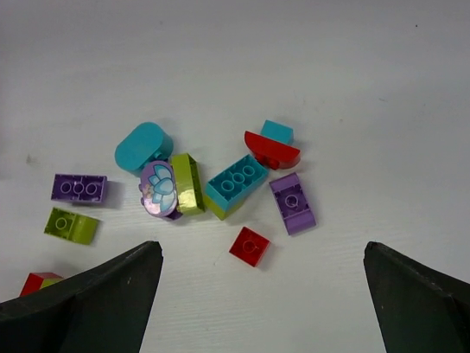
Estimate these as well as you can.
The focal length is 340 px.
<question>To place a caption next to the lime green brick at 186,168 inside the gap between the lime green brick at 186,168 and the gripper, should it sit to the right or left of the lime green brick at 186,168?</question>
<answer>Right.</answer>
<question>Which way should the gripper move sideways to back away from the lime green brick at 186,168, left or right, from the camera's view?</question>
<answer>Right.</answer>
